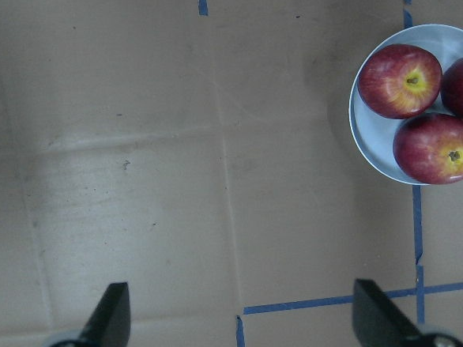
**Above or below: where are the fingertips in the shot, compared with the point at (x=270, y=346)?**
In the shot, the fingertips are above the point at (x=270, y=346).

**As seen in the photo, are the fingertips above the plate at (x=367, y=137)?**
No.

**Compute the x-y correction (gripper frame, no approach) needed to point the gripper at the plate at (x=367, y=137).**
The gripper should go 174 millimetres to the right and 55 millimetres up.

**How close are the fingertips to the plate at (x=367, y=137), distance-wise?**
Something like 338 millimetres.

